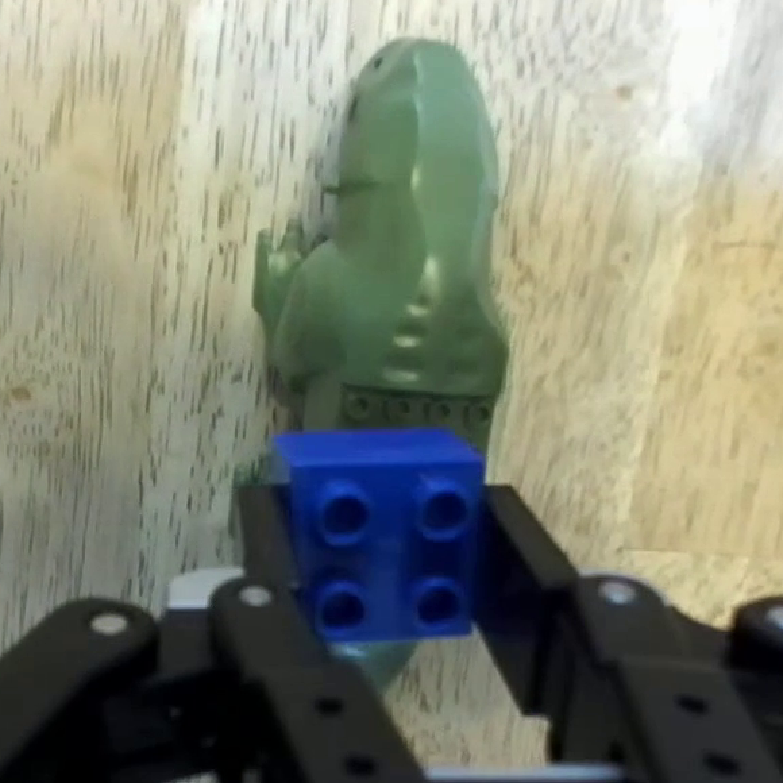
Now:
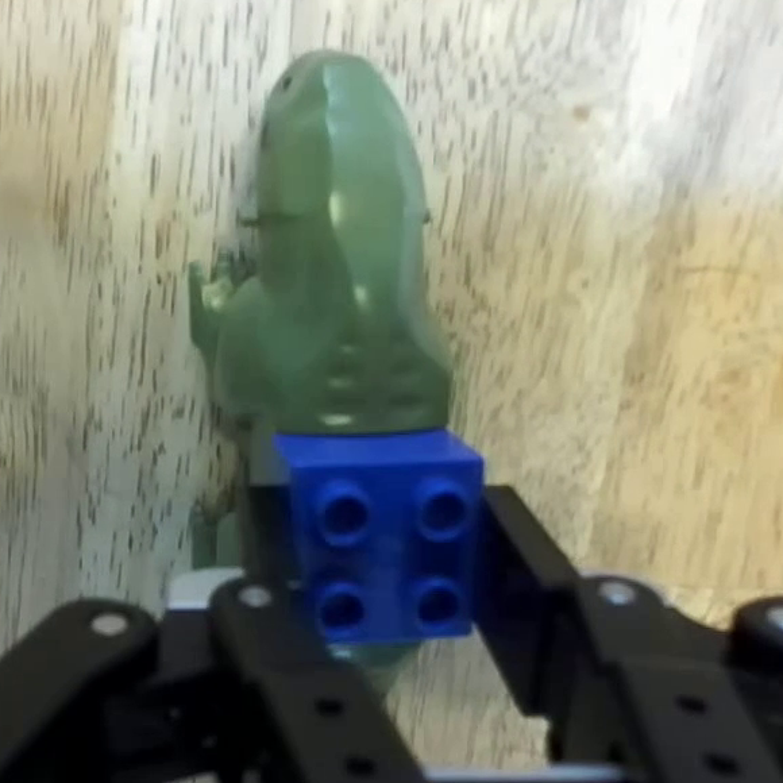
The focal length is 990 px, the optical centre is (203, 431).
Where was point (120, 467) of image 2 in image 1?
[181, 429]
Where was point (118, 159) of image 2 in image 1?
[184, 133]
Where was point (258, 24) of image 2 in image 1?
[318, 5]
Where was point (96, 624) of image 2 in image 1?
on the gripper
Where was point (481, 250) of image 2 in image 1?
[528, 223]
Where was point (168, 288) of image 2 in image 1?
[229, 257]
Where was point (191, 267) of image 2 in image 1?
[257, 236]
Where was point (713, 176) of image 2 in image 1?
[751, 153]
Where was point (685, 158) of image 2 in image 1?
[723, 136]
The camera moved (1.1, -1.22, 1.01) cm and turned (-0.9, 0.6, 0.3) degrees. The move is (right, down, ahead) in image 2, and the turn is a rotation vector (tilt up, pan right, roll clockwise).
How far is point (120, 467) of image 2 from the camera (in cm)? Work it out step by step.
Same point in image 1: (181, 429)
Lens distortion: small
Corrected for the turn = (181, 429) rotated by (0.9, -0.6, -0.3) degrees = (171, 414)
Shift in y = 414 − 467 = -53 px
Pixels from centre = 414 − 431 = -17 px
Depth = (focal length × move down − pixels from centre × move ahead) / shift = (990 × (-1.22) − (-17) × 1.01) / (-53) = (-1207.8 − (-17.17)) / (-53) = -1190.63 / (-53) = 22.5 cm
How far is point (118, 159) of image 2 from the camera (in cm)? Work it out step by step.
Same point in image 1: (184, 133)
Lens distortion: small
Corrected for the turn = (184, 133) rotated by (0.9, -0.6, -0.3) degrees = (172, 116)
Shift in x = 172 − 118 = 54 px
Pixels from centre = 172 − 203 = -31 px
Depth = (focal length × move right − pixels from centre × move ahead) / shift = (990 × 1.1 − (-31) × 1.01) / 54 = (1089 − (-31.31)) / 54 = 1120.31 / 54 = 20.7 cm
